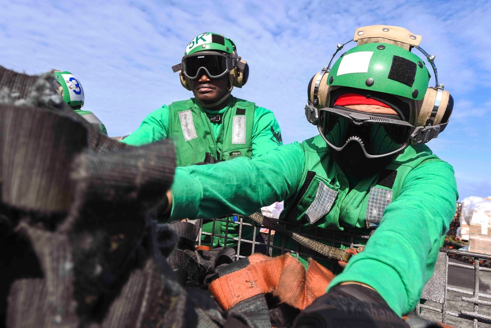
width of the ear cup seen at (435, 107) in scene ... 7.2cm
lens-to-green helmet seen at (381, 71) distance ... 106.3cm
